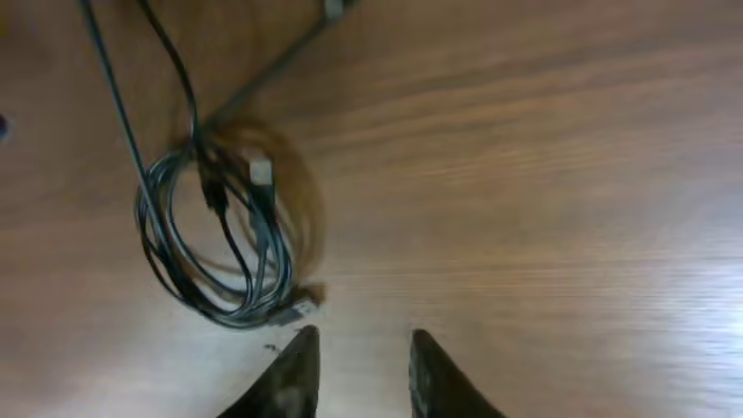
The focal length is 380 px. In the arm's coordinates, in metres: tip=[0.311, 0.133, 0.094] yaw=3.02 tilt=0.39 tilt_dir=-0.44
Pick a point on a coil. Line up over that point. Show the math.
Coil: pixel (221, 251)
Spot straight below the gripper: (443, 220)
Gap right in the picture ≈ -0.144 m
Gap up in the picture ≈ -0.042 m
Picture right, in the arm's axes = (cos(yaw), sin(yaw)) = (cos(3.02), sin(3.02)) = (-0.993, 0.121)
Picture up, in the arm's axes = (-sin(yaw), cos(yaw)) = (-0.121, -0.993)
Move = gap right × picture right + gap up × picture up = -0.144 × (-0.993, 0.121) + (-0.042) × (-0.121, -0.993) = (0.148, 0.024) m
New position = tip + move = (0.311, 0.133) + (0.148, 0.024) = (0.459, 0.157) m
Length of the move = √(0.148² + 0.024²) = 0.150 m
Lined up before the move (within 0.02 m)? 0.150 ≥ 0.02, so no
